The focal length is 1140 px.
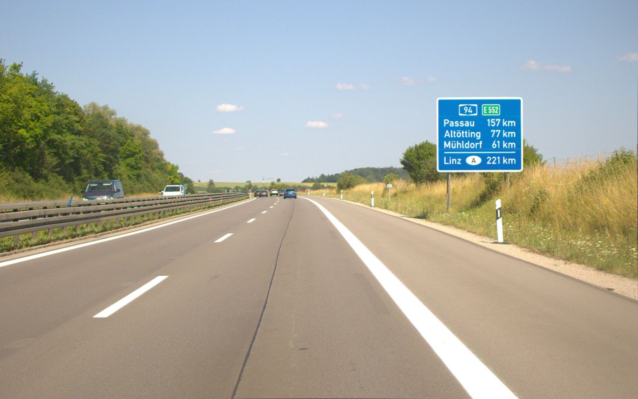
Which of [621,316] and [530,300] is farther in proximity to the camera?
[530,300]

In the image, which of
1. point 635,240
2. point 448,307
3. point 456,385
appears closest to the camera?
point 456,385

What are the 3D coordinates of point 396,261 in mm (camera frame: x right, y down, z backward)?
(1483, 1215, -21111)

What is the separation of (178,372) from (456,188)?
51751mm

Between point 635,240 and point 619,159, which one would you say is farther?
point 619,159

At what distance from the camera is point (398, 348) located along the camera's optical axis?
401 inches

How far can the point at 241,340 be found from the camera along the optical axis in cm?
1088

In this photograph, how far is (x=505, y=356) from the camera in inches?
390

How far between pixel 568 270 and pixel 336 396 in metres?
11.2

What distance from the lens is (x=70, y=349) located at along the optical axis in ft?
34.1

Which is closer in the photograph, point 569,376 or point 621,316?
point 569,376

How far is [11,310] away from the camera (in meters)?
13.9

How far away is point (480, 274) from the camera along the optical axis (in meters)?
18.1

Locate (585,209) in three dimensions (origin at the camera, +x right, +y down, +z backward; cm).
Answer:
(725, 37, -3068)

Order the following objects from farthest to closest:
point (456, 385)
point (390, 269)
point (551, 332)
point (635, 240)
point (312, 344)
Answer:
point (635, 240) → point (390, 269) → point (551, 332) → point (312, 344) → point (456, 385)

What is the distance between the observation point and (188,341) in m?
10.9

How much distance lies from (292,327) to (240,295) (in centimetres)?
348

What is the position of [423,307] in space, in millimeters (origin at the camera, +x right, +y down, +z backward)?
(1291, 1337, -13742)

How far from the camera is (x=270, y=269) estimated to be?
19.7 m

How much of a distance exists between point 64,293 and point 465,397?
911 centimetres

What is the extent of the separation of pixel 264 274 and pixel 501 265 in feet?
13.6

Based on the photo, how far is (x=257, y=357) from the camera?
9.88 meters

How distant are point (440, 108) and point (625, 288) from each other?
101 feet
